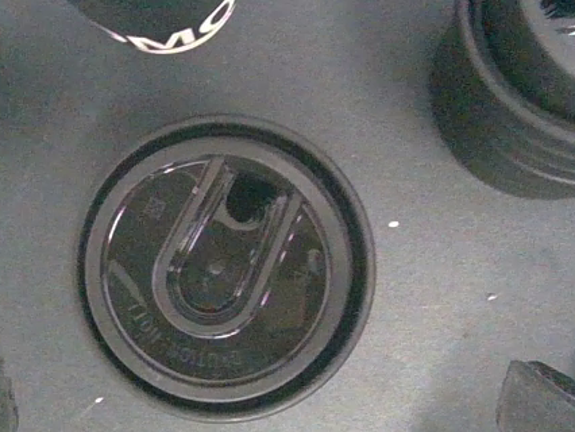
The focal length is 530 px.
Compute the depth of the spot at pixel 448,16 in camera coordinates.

The z-distance from the camera to the spot at pixel 448,16 is 0.220m.

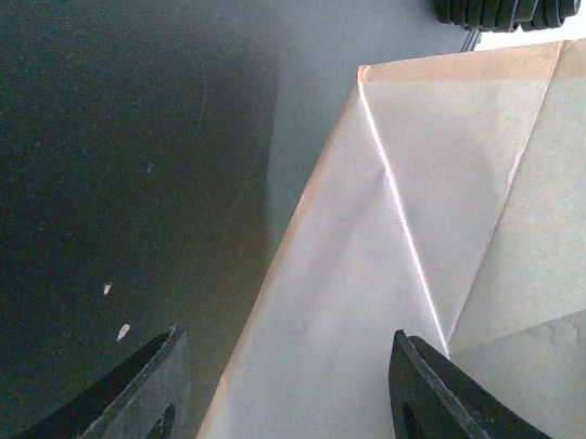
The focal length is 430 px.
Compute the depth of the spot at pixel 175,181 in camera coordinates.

The z-distance from the camera to the spot at pixel 175,181 is 0.120m.

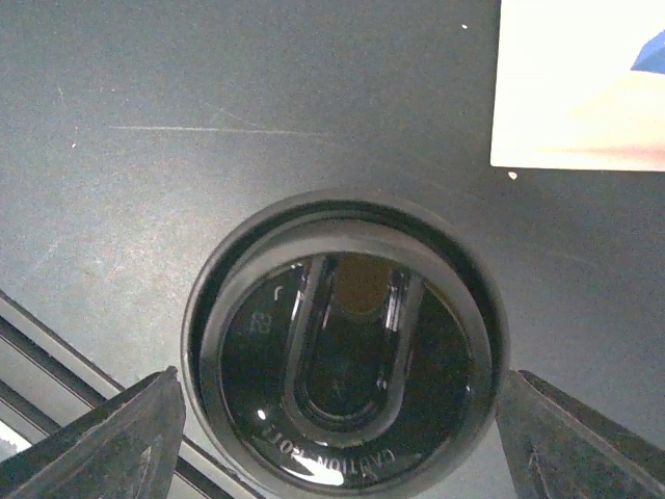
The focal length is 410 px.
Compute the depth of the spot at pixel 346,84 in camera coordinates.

The z-distance from the camera to the spot at pixel 346,84 is 0.211m.

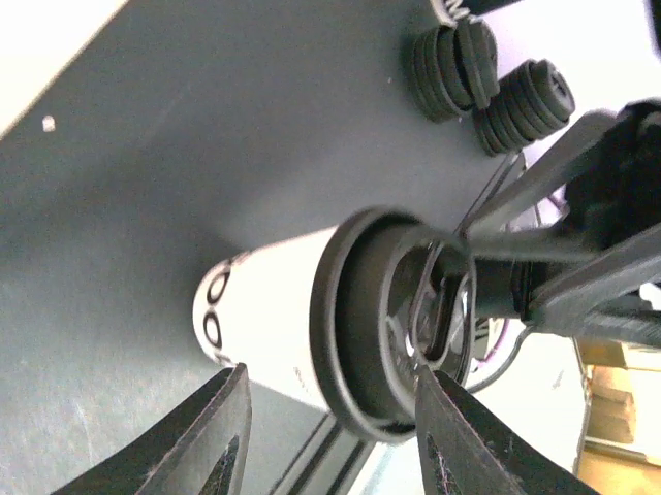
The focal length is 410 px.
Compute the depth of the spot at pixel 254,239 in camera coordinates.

The z-distance from the camera to the spot at pixel 254,239 is 0.243m.

